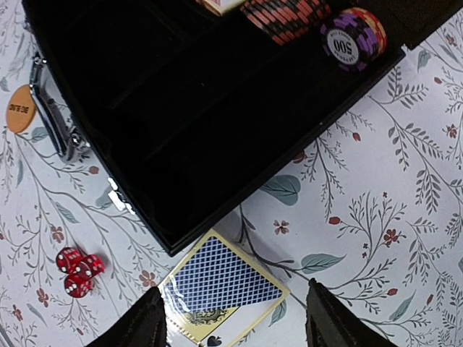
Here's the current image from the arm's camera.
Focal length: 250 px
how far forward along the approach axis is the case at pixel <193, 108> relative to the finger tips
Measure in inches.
3.2 inches

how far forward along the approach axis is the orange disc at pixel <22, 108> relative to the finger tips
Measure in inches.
4.6 inches

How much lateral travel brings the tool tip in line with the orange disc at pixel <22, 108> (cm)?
Left by 20.1 centimeters

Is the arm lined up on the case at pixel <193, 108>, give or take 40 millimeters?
No

